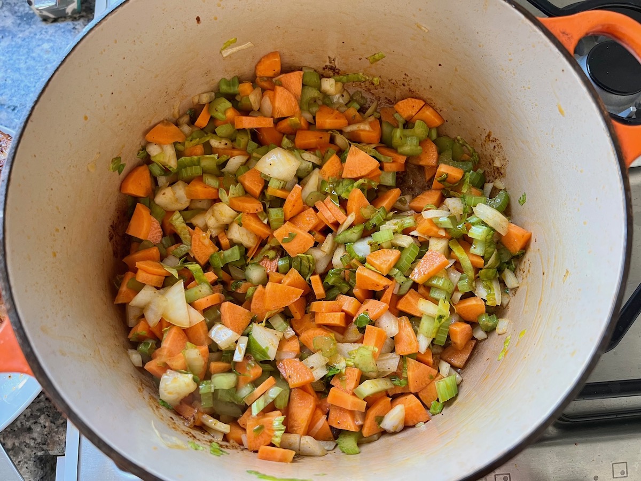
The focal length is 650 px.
Input: What's the depth of the diced carrot located at (300, 411) in this frame (cm)? Return JSON.
Output: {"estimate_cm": 35.2}
